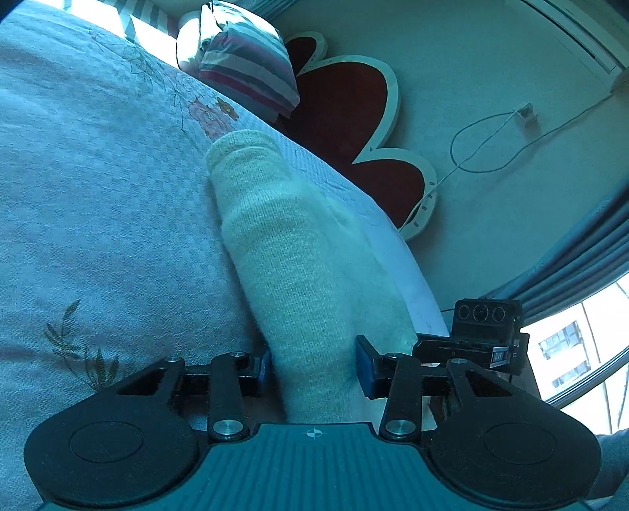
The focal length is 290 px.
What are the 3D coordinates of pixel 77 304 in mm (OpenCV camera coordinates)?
(-77, 10, 71)

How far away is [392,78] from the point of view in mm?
1064

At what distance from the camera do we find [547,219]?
846mm

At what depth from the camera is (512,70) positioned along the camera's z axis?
34.24 inches

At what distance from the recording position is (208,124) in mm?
189

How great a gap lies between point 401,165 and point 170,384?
3.727 feet

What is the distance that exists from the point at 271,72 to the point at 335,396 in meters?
1.15

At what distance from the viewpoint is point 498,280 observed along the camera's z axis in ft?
3.08

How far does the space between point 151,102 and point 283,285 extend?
5.60 inches

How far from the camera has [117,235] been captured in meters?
0.10

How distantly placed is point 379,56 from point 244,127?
1391 millimetres

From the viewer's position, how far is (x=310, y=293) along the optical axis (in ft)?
0.43

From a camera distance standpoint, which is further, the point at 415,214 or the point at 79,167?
the point at 415,214

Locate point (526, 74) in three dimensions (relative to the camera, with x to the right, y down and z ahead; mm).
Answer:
(952, -902, 837)

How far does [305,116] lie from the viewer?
126.1 centimetres

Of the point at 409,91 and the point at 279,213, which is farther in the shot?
the point at 409,91

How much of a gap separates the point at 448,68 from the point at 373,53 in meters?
0.40

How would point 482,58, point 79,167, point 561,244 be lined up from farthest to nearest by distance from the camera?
point 482,58 > point 561,244 > point 79,167

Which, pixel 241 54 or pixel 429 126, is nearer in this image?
pixel 241 54

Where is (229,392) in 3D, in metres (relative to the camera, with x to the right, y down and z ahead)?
(-0.026, 0.035, 0.079)

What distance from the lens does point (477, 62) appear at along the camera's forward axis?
0.95 meters

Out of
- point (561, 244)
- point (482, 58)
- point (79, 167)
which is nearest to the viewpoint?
point (79, 167)

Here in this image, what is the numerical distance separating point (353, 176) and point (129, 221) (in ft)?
3.69
